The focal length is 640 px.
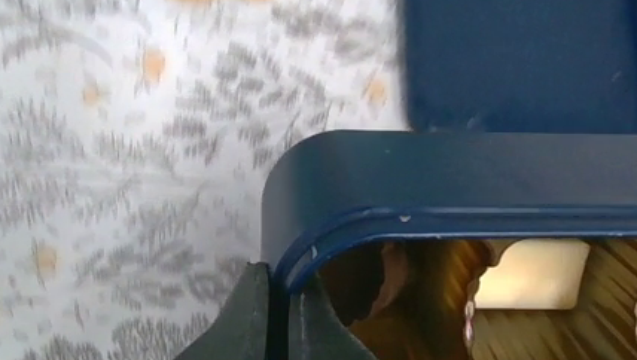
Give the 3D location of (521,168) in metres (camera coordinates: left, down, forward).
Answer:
(-0.045, -0.002, 0.143)

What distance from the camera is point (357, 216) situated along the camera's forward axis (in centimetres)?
12.1

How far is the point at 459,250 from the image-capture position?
0.152m

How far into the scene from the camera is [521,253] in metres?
0.167

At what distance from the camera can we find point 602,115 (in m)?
0.439

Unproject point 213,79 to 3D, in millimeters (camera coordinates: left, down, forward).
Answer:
(64, -61, 388)

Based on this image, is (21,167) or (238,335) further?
(21,167)

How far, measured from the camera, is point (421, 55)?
424 millimetres

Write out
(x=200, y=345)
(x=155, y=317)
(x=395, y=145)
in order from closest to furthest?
(x=200, y=345) < (x=395, y=145) < (x=155, y=317)

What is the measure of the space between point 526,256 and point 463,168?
0.132 feet

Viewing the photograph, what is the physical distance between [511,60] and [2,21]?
32.4 centimetres

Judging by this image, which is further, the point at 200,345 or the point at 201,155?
the point at 201,155

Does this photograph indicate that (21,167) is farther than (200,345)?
Yes

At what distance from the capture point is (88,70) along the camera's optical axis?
0.372 metres

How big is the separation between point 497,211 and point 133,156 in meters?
0.275

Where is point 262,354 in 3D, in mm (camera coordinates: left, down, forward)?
(8, 26, 93)

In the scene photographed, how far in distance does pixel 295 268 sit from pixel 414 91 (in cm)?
30.6

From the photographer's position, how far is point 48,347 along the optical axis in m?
0.317

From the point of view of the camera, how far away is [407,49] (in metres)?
0.421

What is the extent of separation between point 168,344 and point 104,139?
0.122m

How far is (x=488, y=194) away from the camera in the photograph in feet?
0.428

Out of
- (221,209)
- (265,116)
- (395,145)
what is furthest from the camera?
(265,116)

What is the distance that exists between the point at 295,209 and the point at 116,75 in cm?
27.6
